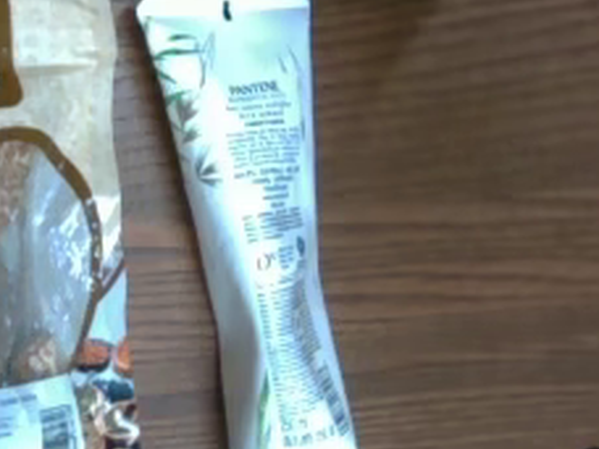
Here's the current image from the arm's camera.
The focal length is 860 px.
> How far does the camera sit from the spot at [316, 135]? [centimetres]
The range from the camera to the spot at [316, 135] is 37.0cm.
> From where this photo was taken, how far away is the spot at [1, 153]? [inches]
Along the camera's viewing axis, the spot at [1, 153] is 11.4in out.
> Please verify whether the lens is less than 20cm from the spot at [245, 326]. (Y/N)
N
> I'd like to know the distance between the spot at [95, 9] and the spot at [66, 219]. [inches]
The real-world distance between the spot at [95, 9] and the spot at [66, 219] is approximately 3.2in.
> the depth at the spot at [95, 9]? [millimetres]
The estimated depth of the spot at [95, 9] from the camera is 318mm.
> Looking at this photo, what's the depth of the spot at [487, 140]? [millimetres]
The spot at [487, 140] is at a depth of 404mm.
